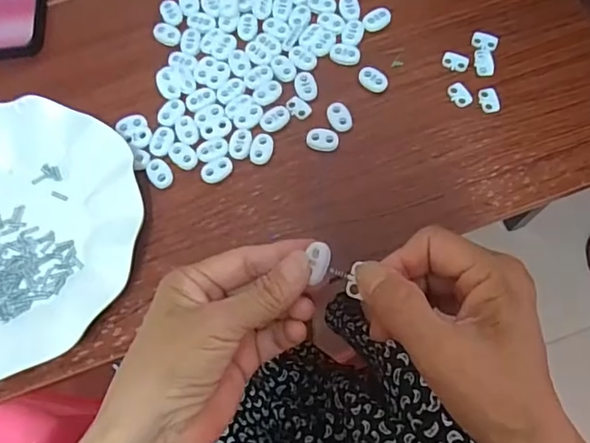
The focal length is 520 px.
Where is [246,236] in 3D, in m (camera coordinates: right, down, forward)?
(-0.033, 0.010, 0.363)

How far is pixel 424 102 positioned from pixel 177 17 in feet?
0.670

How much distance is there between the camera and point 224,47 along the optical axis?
0.400m

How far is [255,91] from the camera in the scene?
38.6 cm

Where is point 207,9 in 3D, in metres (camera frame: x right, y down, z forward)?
(-0.068, -0.165, 0.412)

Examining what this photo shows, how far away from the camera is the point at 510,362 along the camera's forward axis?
22.3 cm

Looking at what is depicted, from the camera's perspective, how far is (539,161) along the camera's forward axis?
1.160 feet

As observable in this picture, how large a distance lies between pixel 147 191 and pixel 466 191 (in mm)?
223

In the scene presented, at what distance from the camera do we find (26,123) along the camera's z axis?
1.243ft

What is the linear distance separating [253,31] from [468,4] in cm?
16.9

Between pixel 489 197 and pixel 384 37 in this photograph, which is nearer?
pixel 489 197

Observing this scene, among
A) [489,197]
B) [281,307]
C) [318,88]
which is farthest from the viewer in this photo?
[318,88]

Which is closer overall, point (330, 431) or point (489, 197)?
point (489, 197)

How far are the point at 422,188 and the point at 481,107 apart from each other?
0.074 meters

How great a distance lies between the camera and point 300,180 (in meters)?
0.369

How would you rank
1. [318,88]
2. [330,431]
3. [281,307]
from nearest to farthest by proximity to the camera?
[281,307], [318,88], [330,431]

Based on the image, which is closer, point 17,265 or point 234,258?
point 234,258

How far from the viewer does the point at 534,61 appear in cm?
37.3

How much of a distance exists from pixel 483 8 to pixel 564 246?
1.912ft

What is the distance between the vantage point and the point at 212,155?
37.3 cm

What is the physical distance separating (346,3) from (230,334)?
10.97 inches

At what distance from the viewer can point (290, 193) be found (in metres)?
0.367

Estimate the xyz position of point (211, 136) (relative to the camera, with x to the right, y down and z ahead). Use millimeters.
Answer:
(-60, -61, 377)
